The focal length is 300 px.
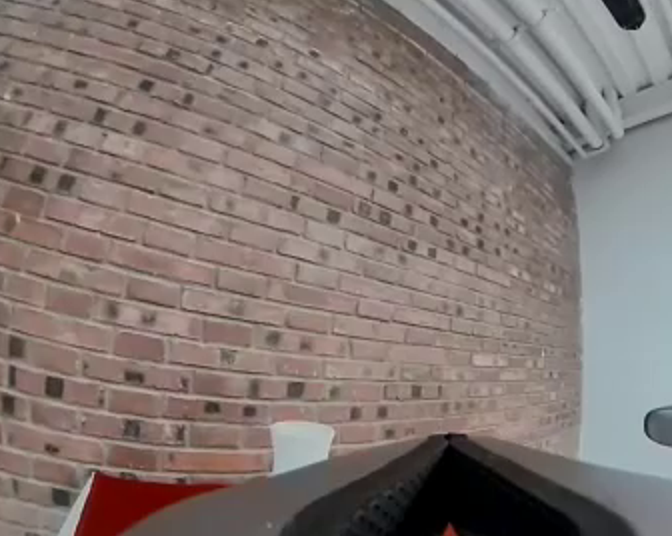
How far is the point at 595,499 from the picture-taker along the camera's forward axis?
43mm

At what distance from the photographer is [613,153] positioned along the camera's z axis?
142.2 centimetres

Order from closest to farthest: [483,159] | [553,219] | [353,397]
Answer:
[353,397] < [483,159] < [553,219]

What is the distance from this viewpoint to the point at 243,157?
2.592 ft

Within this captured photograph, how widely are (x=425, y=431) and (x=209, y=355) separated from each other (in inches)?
26.03

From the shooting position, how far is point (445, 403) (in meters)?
0.90

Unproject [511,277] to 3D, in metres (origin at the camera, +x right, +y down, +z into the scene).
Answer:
(0.747, 0.031, 1.156)

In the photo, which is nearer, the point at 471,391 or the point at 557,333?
the point at 471,391

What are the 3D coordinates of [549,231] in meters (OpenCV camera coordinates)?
(1.139, -0.229, 1.372)

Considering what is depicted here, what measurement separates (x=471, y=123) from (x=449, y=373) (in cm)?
109.7

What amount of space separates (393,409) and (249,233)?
62.0cm

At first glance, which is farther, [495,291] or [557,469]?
[495,291]

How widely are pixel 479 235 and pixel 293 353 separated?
836 mm

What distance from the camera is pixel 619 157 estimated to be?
1.38m

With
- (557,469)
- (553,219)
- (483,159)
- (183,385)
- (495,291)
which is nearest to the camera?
(557,469)

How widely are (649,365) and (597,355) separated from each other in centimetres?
32.0

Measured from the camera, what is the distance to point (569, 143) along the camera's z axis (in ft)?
5.31

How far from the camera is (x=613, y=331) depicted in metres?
1.23

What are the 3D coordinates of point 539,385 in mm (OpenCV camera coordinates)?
(921, 557, 1127)

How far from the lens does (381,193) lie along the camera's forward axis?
945 millimetres

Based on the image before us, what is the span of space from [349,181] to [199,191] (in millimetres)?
406

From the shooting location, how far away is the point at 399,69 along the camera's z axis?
1081 mm

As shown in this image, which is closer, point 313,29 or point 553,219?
point 313,29
